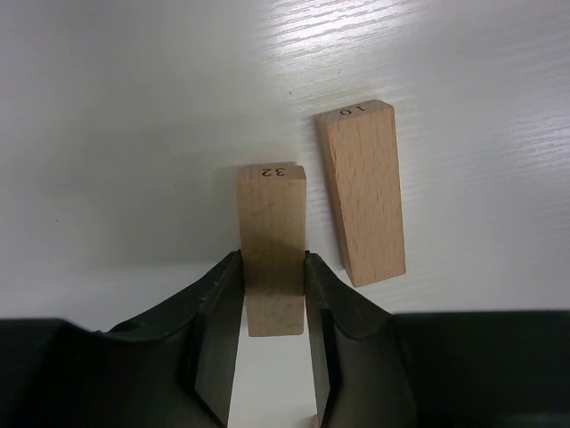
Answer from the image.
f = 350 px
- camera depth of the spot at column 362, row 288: 0.172 meters
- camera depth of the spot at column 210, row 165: 0.133 meters
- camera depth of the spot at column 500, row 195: 0.157 meters
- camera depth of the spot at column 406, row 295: 0.179 meters
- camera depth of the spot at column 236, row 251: 0.141 meters
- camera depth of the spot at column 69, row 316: 0.157 meters
